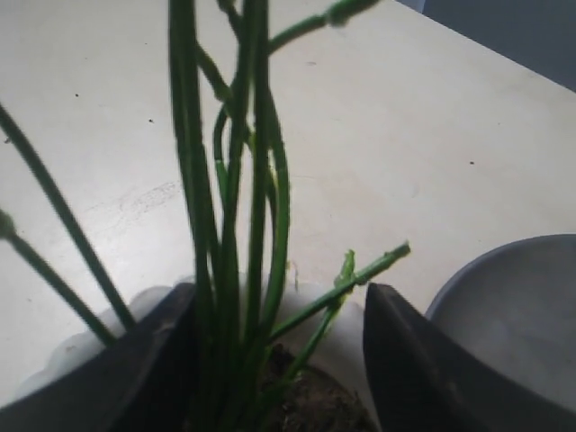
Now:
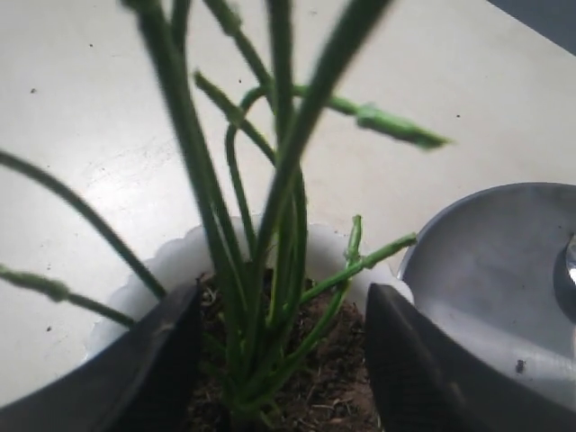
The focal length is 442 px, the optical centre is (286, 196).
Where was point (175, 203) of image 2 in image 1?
[150, 262]
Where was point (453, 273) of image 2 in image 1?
[481, 345]
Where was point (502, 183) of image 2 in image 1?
[529, 236]
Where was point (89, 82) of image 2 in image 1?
[69, 131]
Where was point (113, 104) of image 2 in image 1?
[93, 154]
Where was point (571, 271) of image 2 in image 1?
out of view
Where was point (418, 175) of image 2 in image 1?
[431, 228]
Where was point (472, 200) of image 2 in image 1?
[496, 255]
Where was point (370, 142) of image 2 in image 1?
[374, 191]
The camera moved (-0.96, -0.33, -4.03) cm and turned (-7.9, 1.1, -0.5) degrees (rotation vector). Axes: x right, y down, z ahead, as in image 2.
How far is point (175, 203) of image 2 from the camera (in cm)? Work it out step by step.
Same point in image 1: (150, 262)
Lens distortion: small
Without the rotation = (150, 262) rotated by (7.9, -1.1, 0.5) degrees = (142, 200)
Disparity in x = 142 - 175 = -33 px
Pixels from centre = 142 - 286 = -144 px
Depth = (focal length * move right - pixels from centre * move ahead) / disparity = (442 * (-0.96) - (-144) * (-4.03)) / (-33) = (-424.32 - 580.32) / (-33) = -1004.64 / (-33) = 30.4 cm
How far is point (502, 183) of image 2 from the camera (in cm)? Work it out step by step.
Same point in image 1: (529, 236)
Lens distortion: small
Without the rotation = (529, 236) rotated by (7.9, -1.1, 0.5) degrees = (517, 177)
Disparity in x = 517 - 502 = 15 px
Pixels from centre = 517 - 286 = 231 px
Depth = (focal length * move right - pixels from centre * move ahead) / disparity = (442 * (-0.96) - 231 * (-4.03)) / 15 = (-424.32 - (-930.93)) / 15 = 506.61 / 15 = 33.8 cm
